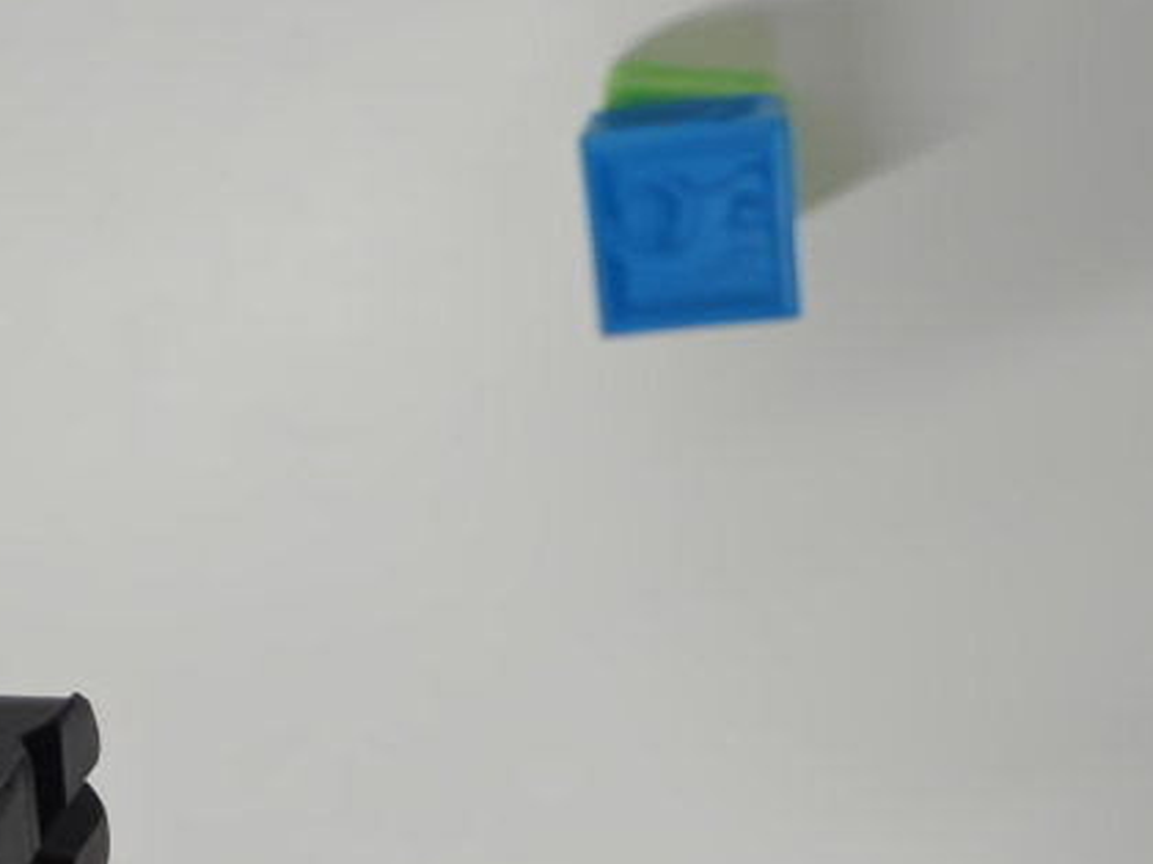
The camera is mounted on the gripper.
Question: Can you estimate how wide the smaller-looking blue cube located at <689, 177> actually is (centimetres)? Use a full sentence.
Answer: The smaller-looking blue cube located at <689, 177> has a width of 5.3 centimetres.

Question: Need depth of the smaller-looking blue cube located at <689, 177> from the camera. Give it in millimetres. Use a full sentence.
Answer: The smaller-looking blue cube located at <689, 177> appears at a camera distance of 360 millimetres.

